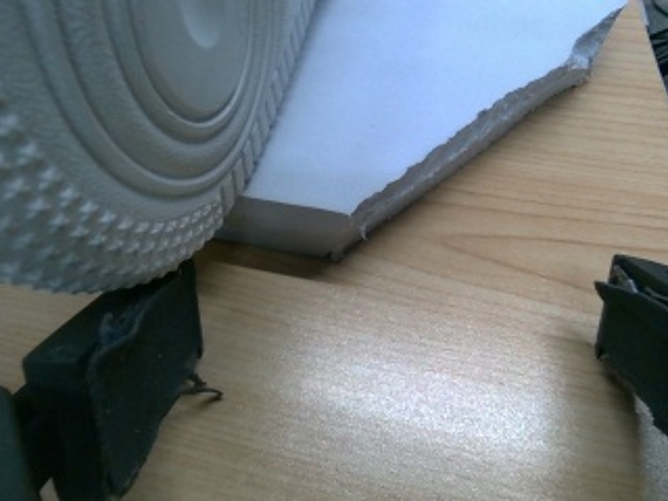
<question>Guess how far point (211, 38) is from the lens.</question>
<answer>Roughly 8.0 centimeters.</answer>
<question>Depth reading at point (184, 431)?</question>
<answer>About 10.0 centimeters from the camera.</answer>
<question>Give me the range from the camera to point (97, 195).</question>
<answer>The camera is 6.3 centimeters from point (97, 195).</answer>
<question>Work out how far point (268, 216) is from the camera's viewpoint.</question>
<answer>Somewhere near 11.3 centimeters.</answer>
<question>Please report the distance between the lens and point (545, 188).</question>
<answer>Somewhere near 13.1 centimeters.</answer>
